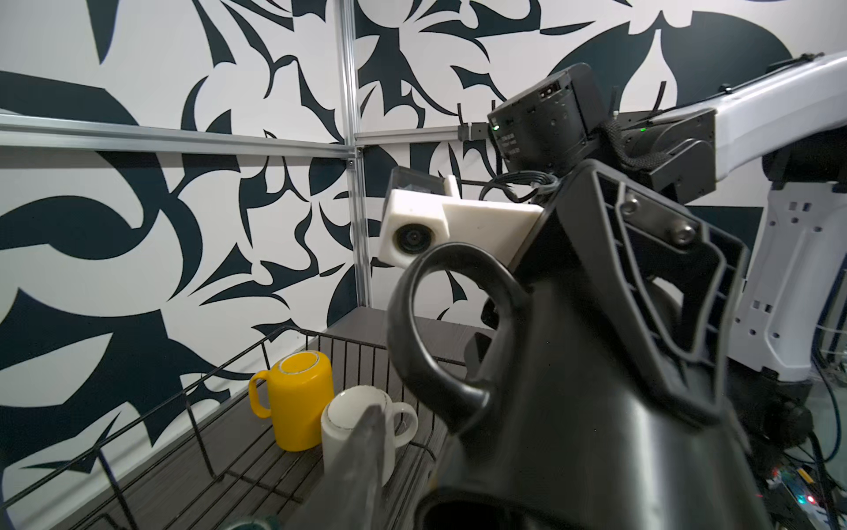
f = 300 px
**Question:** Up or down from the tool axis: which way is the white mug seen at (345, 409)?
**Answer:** In the gripper's frame, the vertical direction toward the white mug seen at (345, 409) is down.

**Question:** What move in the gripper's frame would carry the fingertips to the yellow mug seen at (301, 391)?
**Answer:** Move 16.9 centimeters to the left, 23.1 centimeters down and 20.4 centimeters forward.

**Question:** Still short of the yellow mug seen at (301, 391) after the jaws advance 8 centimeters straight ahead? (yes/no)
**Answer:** Yes.

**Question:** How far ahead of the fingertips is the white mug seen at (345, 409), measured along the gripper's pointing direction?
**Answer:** 17.2 centimeters more.

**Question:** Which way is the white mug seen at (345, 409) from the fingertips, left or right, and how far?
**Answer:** 10.2 centimeters to the left or so.

